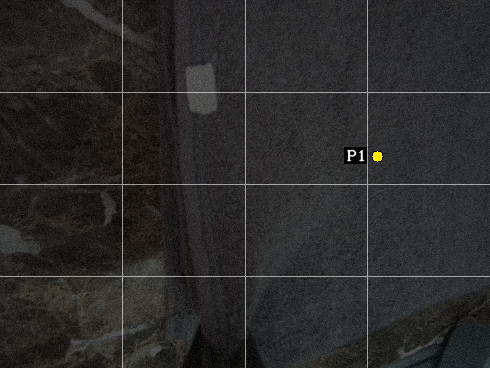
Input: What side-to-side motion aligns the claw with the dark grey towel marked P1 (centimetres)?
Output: right by 8.6 centimetres
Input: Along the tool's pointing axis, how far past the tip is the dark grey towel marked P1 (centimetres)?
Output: approx. 5.5 centimetres
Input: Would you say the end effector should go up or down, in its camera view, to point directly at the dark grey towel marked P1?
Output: up
